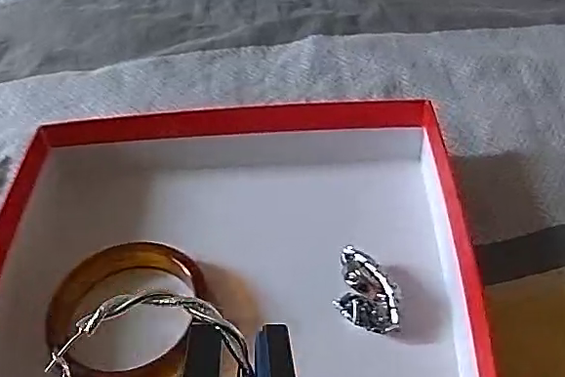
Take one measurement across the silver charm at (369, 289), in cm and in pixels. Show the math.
True size ≈ 3.0 cm
Edge pixels: (367, 330), (372, 259)
Size in pixels = sqrt((372 - 367)^2 + (330 - 259)^2) = 71 px
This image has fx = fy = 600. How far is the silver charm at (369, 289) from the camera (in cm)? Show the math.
Distance from the camera = focal length * true size / size in pixels = 600 * 3.0 / 71 = 25.4 cm
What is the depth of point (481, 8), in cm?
41.1
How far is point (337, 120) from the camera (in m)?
0.299
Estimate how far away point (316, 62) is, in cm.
37.8
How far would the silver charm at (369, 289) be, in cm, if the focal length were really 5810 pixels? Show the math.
Distance from the camera = focal length * true size / size in pixels = 5810 * 3.0 / 71 = 245.5 cm
